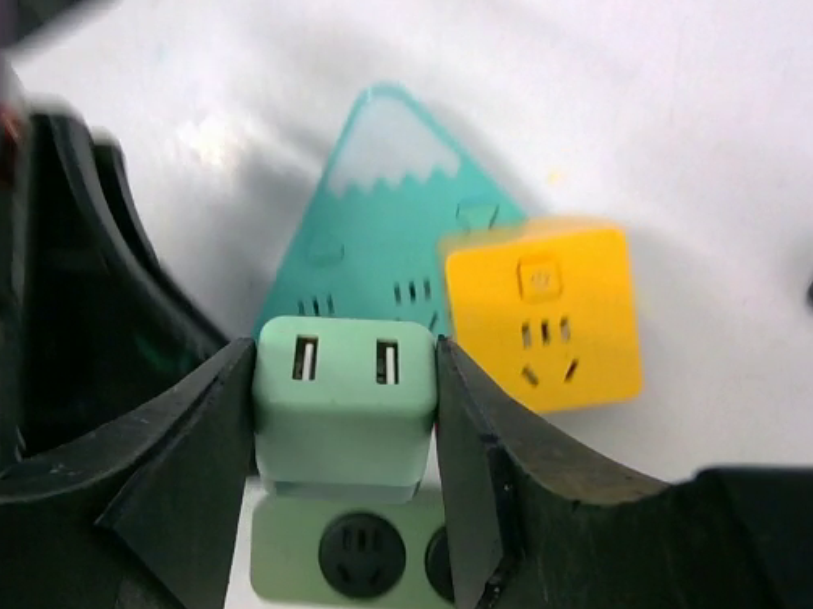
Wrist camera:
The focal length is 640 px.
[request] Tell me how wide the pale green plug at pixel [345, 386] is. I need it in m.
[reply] 0.037 meters.
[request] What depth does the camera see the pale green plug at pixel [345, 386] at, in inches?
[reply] 5.3 inches.
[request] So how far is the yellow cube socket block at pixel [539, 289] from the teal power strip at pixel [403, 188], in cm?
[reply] 8.3 centimeters.
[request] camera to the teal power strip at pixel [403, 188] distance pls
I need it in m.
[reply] 0.265 meters.
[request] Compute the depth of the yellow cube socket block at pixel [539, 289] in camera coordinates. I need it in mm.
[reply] 204 millimeters.
